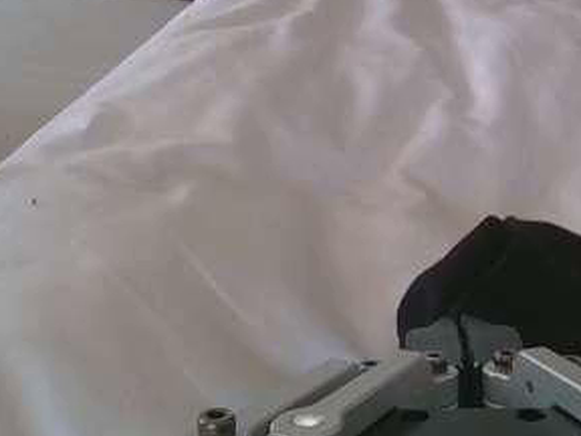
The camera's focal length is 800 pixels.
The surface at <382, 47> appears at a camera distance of 658 mm.
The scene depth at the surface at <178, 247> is 318 mm.
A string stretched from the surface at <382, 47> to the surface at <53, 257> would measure 430 mm.
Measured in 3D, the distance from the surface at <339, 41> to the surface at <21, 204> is 386 mm.
